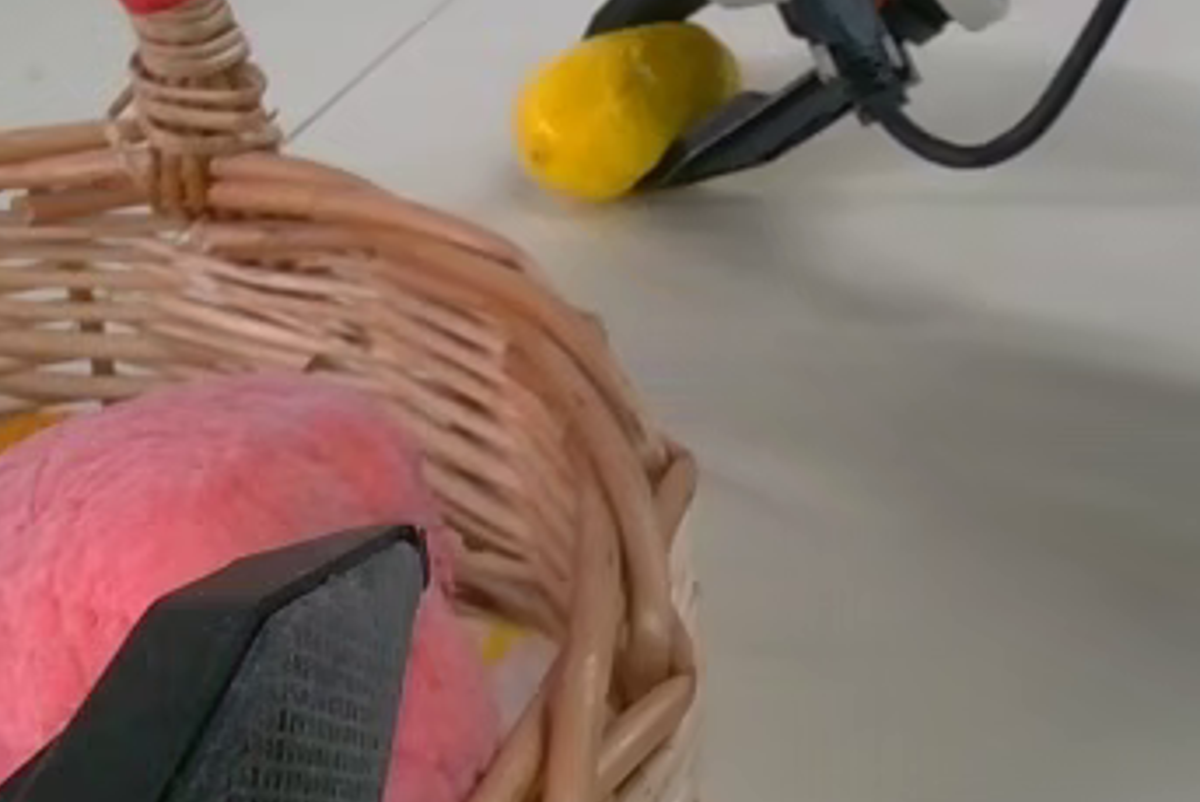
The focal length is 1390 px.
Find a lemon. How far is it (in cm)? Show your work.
Location: (603, 113)
Endpoints: (536, 178), (690, 25)
Size in pixels = sqrt((690 - 536)^2 + (178 - 25)^2) = 217 px
Physical size: about 6.3 cm
Depth = focal length * physical size / size in pixels = 1390 * 6.3 / 217 = 40.4 cm
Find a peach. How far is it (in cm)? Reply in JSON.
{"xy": [78, 632], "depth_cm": 12.8}
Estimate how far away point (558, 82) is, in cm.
39.8
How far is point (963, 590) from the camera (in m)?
0.28
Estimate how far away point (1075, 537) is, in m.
0.29
